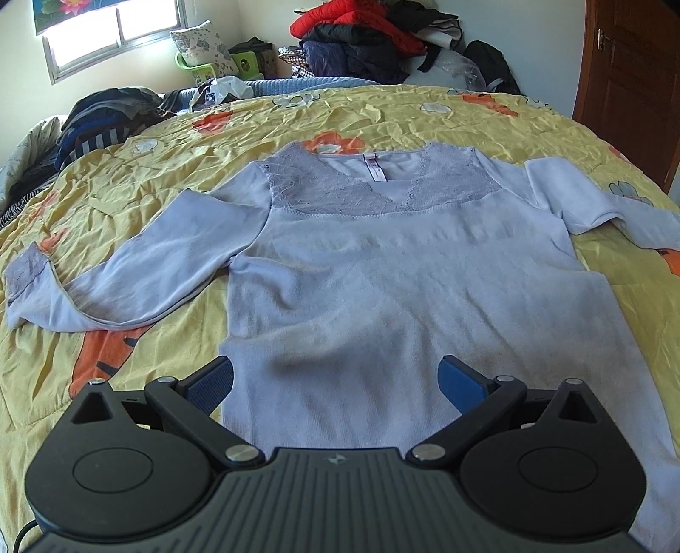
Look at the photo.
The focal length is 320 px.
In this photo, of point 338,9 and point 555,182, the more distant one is point 338,9.
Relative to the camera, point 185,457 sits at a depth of two inches.
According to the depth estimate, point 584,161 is fourteen inches from the camera.
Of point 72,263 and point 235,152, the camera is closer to point 72,263.
